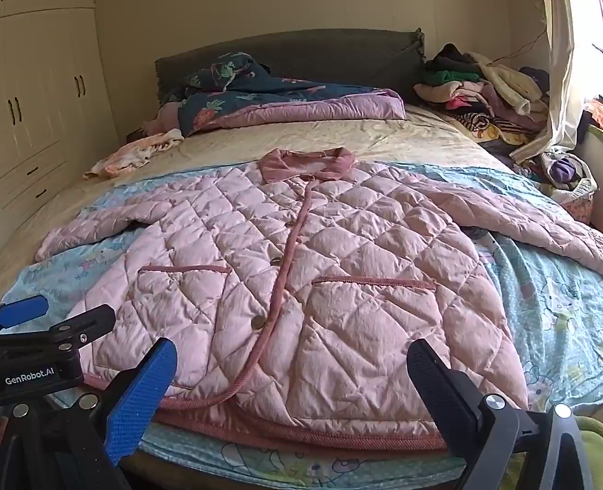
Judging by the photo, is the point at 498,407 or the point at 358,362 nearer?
the point at 498,407

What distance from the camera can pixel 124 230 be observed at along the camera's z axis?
0.546m

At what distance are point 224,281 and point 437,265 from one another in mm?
264

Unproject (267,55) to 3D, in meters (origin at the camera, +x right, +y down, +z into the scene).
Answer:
(-0.245, -1.460, 1.796)

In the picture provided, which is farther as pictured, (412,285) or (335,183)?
(335,183)

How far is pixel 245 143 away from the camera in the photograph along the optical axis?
3.469 ft

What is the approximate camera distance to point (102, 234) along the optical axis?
516 millimetres

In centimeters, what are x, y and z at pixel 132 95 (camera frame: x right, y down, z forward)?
(-164.8, -152.2, 213.8)

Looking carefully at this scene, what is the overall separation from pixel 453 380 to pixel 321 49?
226.6 centimetres

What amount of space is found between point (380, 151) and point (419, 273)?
24.87 inches

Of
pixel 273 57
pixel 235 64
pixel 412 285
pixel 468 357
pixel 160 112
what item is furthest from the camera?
pixel 273 57

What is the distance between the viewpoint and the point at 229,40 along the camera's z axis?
1868 millimetres

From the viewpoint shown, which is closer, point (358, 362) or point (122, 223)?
point (358, 362)

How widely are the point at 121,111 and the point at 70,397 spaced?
9.833ft

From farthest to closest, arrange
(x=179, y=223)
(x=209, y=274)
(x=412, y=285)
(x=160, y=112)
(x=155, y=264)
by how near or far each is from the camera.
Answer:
(x=160, y=112), (x=179, y=223), (x=155, y=264), (x=209, y=274), (x=412, y=285)

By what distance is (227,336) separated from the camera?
270 millimetres

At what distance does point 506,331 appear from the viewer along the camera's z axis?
242 mm

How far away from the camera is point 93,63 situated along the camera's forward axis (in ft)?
5.851

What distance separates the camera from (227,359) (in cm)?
24.8

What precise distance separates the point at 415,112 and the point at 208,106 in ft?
3.854

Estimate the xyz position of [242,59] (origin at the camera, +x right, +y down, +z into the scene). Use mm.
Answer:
(-341, -1113, 1395)

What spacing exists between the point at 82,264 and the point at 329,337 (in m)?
0.513

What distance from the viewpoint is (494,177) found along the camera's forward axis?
64.1cm
